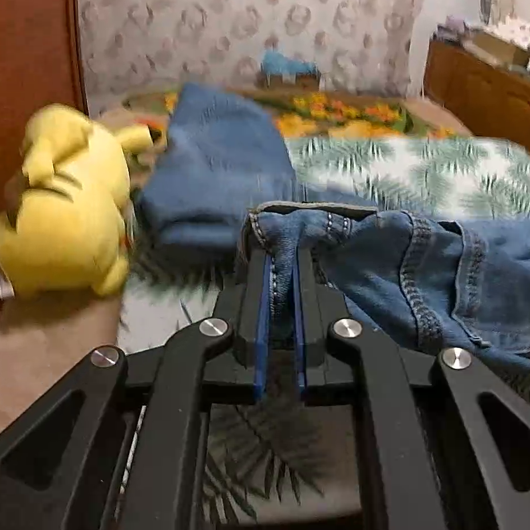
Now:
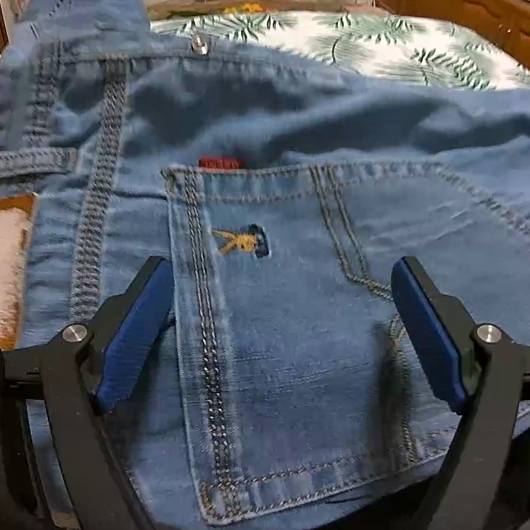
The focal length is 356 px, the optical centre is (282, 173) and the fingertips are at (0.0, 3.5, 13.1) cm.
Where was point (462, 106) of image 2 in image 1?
[521, 237]
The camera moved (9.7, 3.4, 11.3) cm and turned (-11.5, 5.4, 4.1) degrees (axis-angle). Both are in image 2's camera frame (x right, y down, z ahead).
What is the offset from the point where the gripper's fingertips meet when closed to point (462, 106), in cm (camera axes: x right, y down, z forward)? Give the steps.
Match in image 1: (521, 237)
Lens distortion: too large to triangulate
Depth: about 20.1 cm
Right of the camera: about 11.3 cm
Down from the camera: about -4.3 cm
Offset = (right, down, depth) - fingertips = (11.3, -4.3, 20.1) - (0.0, 3.5, 13.1) = (11.3, -7.8, 7.0) cm
Between the fingers? no
